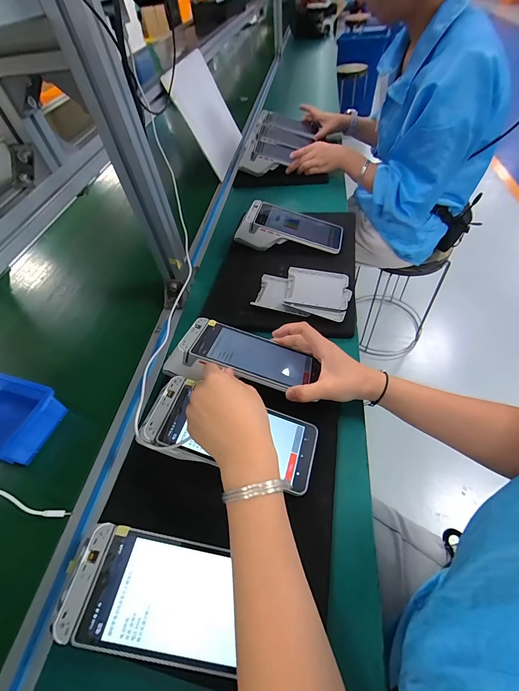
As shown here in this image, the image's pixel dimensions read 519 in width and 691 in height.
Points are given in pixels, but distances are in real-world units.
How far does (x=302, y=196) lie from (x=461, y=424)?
634 mm

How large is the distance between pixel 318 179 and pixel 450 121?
29.9 cm

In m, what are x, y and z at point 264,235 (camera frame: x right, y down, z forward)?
(0.009, -0.208, 0.575)

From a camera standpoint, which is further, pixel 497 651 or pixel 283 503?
pixel 283 503

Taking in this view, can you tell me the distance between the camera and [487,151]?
0.679m

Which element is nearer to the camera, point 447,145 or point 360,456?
point 360,456

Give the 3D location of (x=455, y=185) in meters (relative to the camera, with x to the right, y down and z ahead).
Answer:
(0.483, -0.394, 0.751)

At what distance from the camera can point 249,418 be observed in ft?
0.903

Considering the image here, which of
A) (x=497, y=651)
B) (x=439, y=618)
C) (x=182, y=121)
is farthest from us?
(x=182, y=121)

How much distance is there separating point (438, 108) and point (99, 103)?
570mm

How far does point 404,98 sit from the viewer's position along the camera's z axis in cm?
64.4

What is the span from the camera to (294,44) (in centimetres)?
177.7

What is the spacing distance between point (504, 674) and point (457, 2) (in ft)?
2.799

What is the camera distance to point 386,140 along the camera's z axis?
2.513 feet

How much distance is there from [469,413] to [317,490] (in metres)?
0.189

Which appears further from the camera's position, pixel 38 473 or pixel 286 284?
pixel 286 284

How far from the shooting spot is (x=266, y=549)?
212 mm

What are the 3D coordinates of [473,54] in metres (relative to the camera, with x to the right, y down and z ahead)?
(0.368, -0.499, 0.523)

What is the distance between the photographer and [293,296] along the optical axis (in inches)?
19.63

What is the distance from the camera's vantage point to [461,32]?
52.1 centimetres

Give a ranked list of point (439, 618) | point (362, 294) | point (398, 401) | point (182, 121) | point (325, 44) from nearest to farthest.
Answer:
point (439, 618)
point (398, 401)
point (182, 121)
point (362, 294)
point (325, 44)

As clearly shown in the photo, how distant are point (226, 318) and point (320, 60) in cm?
210.3

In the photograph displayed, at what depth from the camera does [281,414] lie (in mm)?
366
